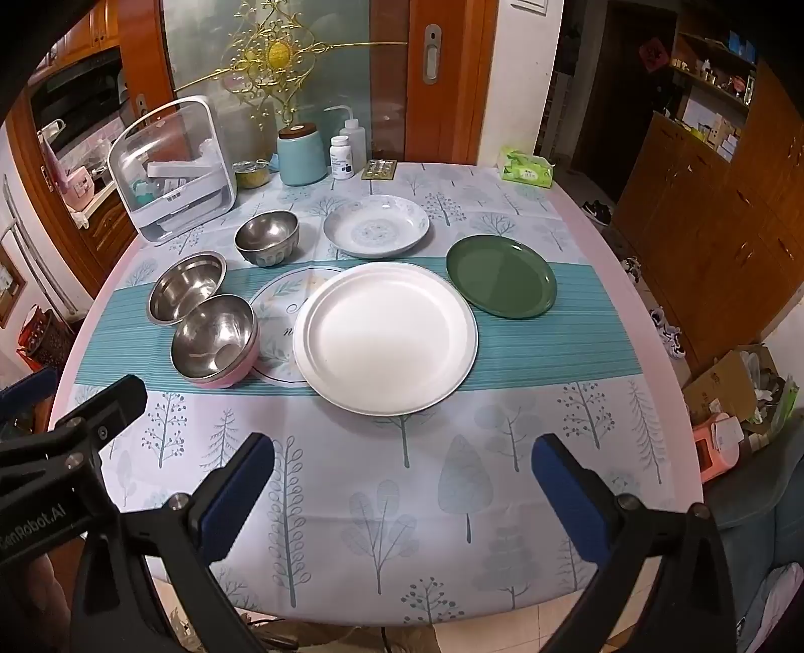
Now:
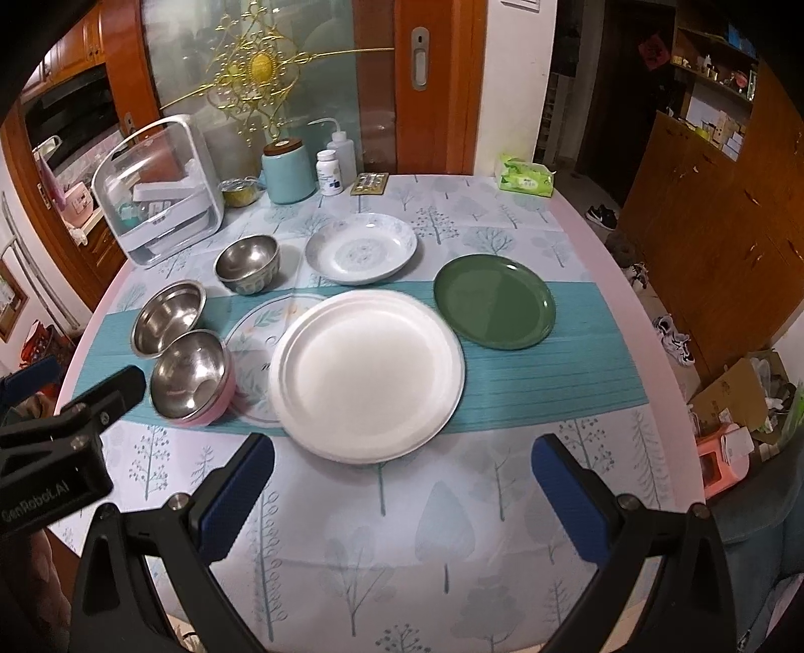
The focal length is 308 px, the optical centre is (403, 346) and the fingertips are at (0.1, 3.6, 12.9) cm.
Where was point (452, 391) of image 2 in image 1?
[466, 354]
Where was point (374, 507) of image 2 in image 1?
[398, 459]
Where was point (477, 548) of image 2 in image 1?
[495, 498]
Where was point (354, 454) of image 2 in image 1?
[377, 408]
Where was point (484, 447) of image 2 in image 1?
[497, 404]
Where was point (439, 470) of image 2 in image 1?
[458, 424]
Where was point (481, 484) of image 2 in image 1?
[496, 438]
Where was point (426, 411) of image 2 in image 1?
[443, 371]
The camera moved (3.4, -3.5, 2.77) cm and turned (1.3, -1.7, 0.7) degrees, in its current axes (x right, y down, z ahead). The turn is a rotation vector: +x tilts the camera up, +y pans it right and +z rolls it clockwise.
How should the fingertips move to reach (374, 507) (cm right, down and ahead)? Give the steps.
Match in image 1: (398, 459)
Lens distortion: too large to triangulate
Depth by eye ≈ 27.6 cm
Right of the camera ≈ -2.9 cm
Down from the camera ≈ 16.0 cm
Offset = (right, down, depth) − fingertips = (-2.9, 16.0, 27.6) − (0.1, 3.6, 12.9) = (-3.0, 12.4, 14.7) cm
Between the fingers? no
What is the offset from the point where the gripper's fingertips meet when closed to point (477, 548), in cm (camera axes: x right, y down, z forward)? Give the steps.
Match in image 1: (495, 498)
Lens distortion: too large to triangulate
Depth by eye ≈ 24.9 cm
Right of the camera ≈ 7.3 cm
Down from the camera ≈ 19.9 cm
Offset = (right, down, depth) − fingertips = (7.3, 19.9, 24.9) − (0.1, 3.6, 12.9) = (7.2, 16.3, 12.0) cm
Between the fingers? no
